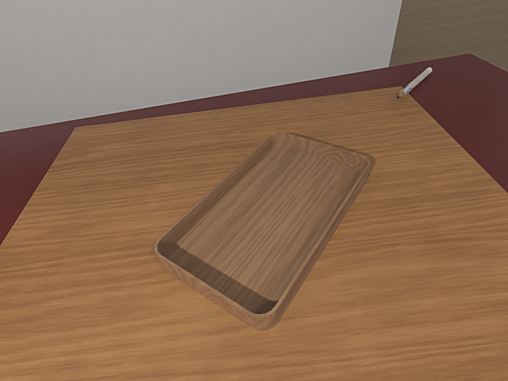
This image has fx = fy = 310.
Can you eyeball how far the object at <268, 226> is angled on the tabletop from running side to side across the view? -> 55°
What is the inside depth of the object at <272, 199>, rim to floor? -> 1.8 centimeters
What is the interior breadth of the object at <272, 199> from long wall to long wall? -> 10.9 centimeters
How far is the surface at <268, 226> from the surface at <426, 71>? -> 36.2 centimeters
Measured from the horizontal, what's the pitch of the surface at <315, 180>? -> 0°
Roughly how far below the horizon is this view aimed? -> 43°
